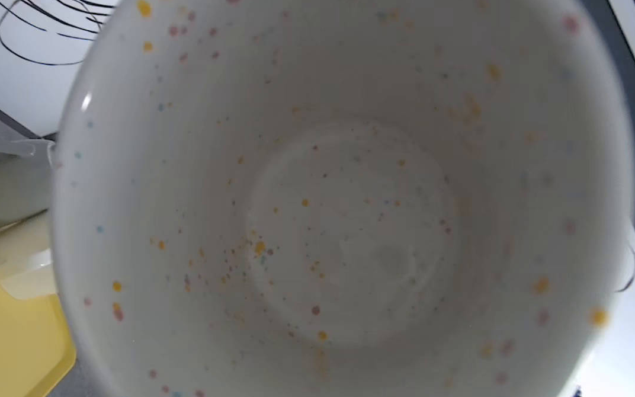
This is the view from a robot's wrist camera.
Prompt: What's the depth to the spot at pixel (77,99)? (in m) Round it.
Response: 0.06 metres

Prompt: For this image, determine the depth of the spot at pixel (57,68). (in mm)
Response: 523 millimetres

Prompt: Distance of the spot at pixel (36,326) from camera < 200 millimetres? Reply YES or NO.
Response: NO

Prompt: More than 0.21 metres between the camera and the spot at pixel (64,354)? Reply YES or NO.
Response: YES

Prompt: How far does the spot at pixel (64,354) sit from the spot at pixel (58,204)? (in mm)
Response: 531 millimetres

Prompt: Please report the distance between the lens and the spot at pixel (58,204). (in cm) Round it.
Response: 6 centimetres

